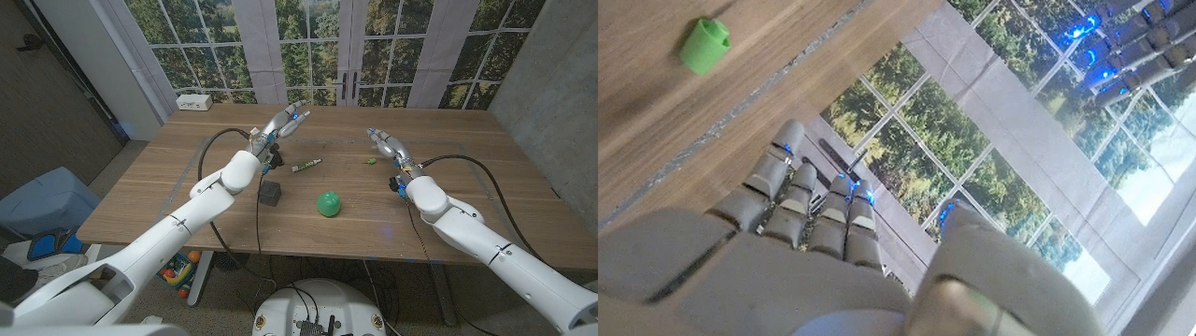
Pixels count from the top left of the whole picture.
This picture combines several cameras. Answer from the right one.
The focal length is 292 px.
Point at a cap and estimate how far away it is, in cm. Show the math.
Position in the image: (706, 44)
Edges: (686, 64), (722, 23)
Size in the image = √((722 - 686)² + (64 - 23)²) = 55 px
True size ≈ 3.0 cm
Depth = focal length · true size / size in the image = 292 · 3.0 / 55 = 15.9 cm
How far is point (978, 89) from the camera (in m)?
0.628
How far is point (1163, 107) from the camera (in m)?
0.711
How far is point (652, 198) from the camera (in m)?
0.286
